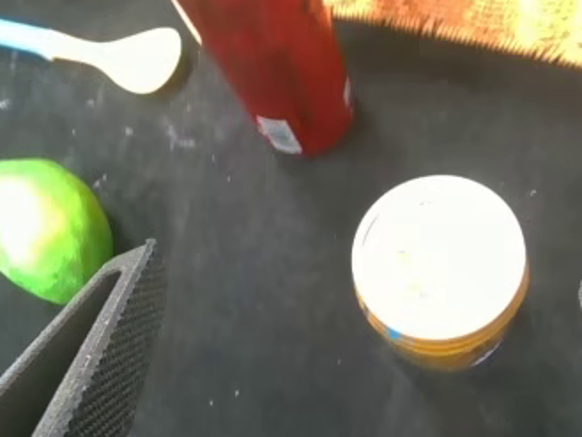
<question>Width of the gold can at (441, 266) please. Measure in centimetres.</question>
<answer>6.3</answer>
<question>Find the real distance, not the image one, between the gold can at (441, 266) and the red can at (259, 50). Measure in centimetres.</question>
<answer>11.5</answer>
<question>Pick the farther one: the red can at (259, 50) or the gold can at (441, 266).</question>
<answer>red can</answer>
